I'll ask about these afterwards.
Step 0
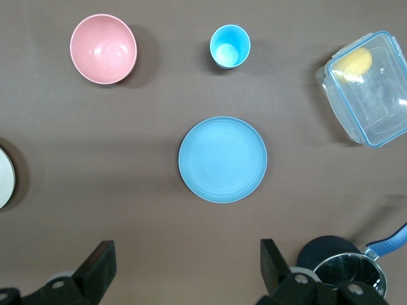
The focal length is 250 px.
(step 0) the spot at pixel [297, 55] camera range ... 0.539m
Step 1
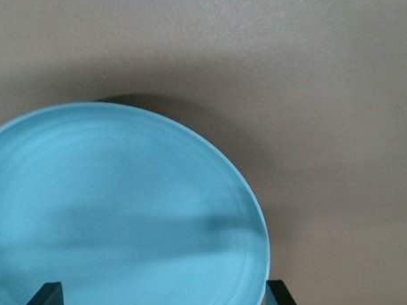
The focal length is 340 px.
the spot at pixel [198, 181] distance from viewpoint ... 0.212m
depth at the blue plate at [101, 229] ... 0.221m
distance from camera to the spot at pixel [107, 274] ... 0.230m
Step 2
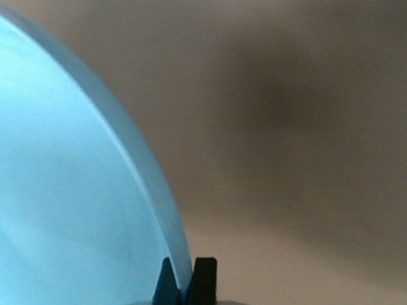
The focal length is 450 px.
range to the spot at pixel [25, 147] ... 0.185m
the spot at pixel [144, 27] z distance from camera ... 0.315m
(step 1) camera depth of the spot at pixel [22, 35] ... 0.186m
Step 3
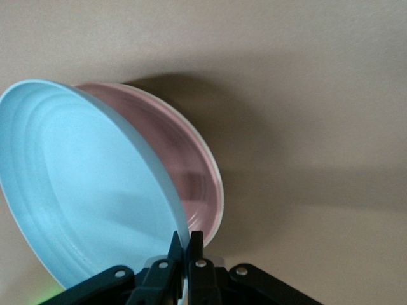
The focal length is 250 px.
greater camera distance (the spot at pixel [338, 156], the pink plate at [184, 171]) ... The pink plate at [184, 171]
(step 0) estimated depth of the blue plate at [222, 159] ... 0.577m
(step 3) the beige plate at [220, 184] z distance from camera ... 0.201m
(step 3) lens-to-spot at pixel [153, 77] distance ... 0.212m
